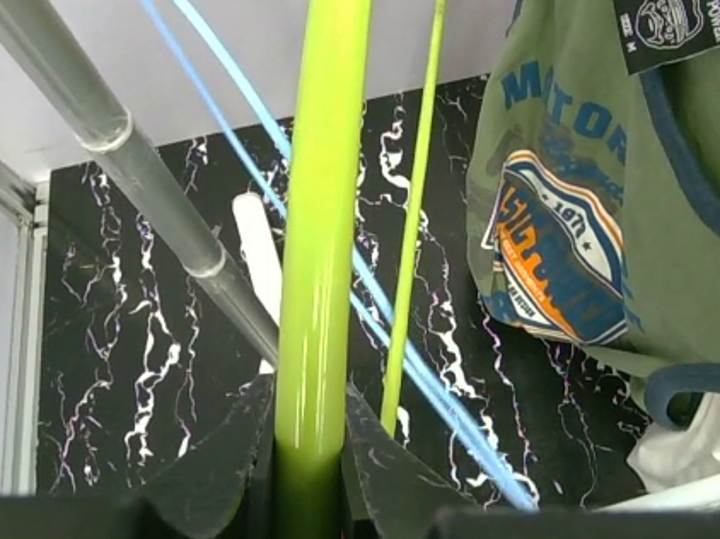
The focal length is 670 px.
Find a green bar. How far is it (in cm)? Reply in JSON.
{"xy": [309, 423], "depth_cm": 10.3}
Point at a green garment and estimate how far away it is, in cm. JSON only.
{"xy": [638, 243], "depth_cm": 37.2}
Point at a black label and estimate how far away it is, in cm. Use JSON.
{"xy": [673, 17], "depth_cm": 27.4}
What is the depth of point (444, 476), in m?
0.546
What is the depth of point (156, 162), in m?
0.273
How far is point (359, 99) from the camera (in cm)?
11.2
